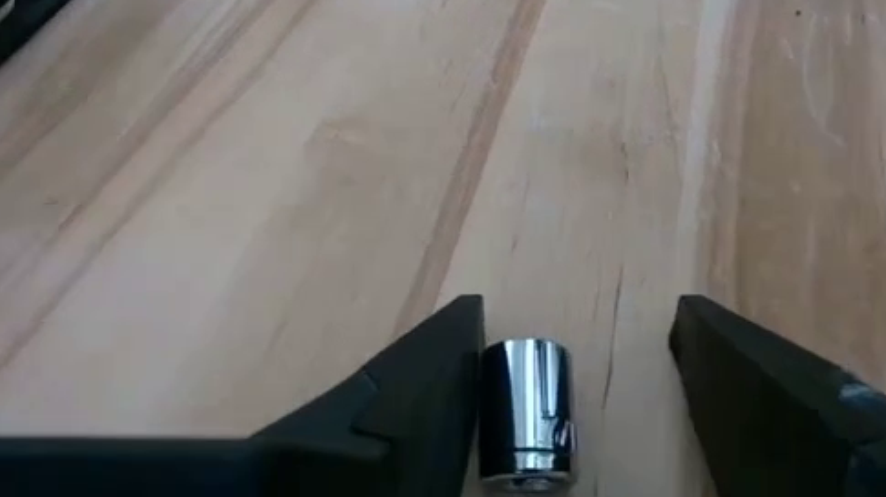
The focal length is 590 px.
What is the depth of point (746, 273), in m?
0.085
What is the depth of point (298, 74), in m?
0.105
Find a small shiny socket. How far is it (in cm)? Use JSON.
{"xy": [527, 413], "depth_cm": 7.0}
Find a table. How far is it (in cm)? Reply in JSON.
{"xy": [271, 174], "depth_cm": 9.4}
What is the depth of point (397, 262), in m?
0.086
